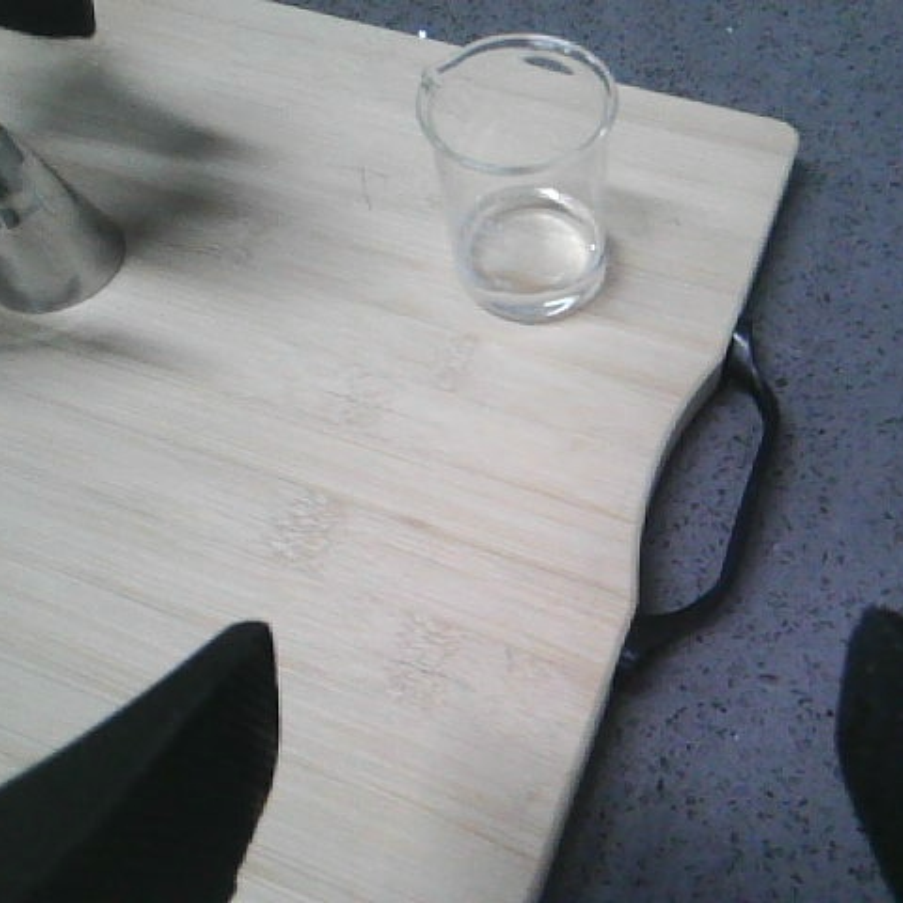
Prompt: In a mirrored, selfie-style preview of this shot, which way from the black strap handle at 653,631 is the jigger at 47,249: right or left?
[1] right
[2] left
Response: 1

Prompt: Does nudging the jigger at 47,249 on its left side, as the camera sees it, move it closer or farther, relative to the black strap handle at 653,631?
[1] farther
[2] closer
Response: 2

